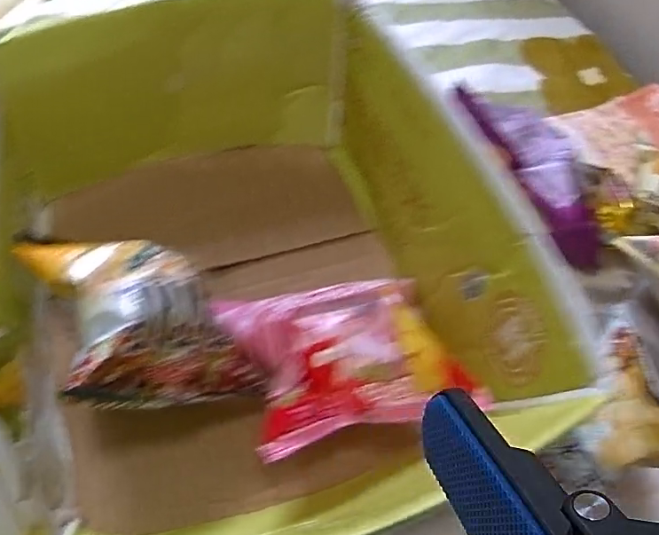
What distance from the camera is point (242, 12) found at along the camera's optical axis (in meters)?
0.309

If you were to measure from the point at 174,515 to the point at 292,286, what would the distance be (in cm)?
14.8

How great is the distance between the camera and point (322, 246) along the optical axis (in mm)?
340

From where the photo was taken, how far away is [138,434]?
25.6cm

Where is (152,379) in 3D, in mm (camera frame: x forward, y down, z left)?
(220, 48, 74)

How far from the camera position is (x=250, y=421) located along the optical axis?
26.9 cm

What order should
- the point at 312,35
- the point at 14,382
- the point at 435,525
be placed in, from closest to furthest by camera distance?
1. the point at 14,382
2. the point at 435,525
3. the point at 312,35

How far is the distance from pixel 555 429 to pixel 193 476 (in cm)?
16.8

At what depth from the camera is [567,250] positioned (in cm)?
36.1

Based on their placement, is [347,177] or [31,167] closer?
[31,167]

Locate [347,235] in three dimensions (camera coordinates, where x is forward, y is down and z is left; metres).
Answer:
(0.345, -0.020, -0.011)

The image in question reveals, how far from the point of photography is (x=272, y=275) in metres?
0.324

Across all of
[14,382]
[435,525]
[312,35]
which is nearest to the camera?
[14,382]

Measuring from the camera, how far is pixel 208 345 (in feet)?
0.768

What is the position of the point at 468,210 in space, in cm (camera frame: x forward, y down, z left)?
(26.0, -2.7, -6.9)

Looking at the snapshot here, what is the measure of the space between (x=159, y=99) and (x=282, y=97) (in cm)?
8.3

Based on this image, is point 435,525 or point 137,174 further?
point 137,174

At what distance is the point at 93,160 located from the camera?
32.6 centimetres

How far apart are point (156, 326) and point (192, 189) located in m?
0.157

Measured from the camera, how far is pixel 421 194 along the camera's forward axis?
0.970ft

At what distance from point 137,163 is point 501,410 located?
272mm

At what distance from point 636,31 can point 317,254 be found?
1025mm

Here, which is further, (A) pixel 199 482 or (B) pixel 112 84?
(B) pixel 112 84
